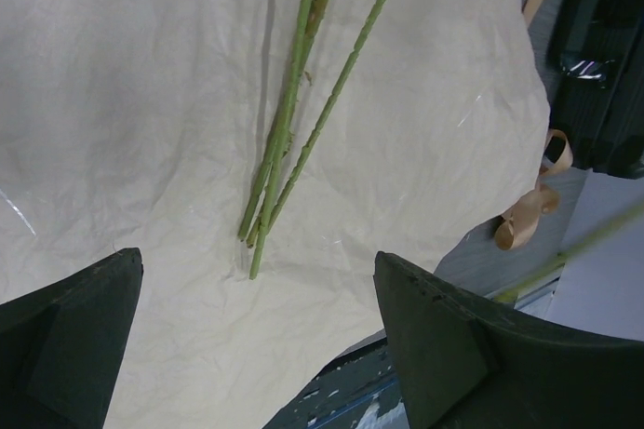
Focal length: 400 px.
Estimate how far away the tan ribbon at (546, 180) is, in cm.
45.2
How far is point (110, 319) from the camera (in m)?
0.117
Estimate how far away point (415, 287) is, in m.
0.109
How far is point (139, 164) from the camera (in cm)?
20.5
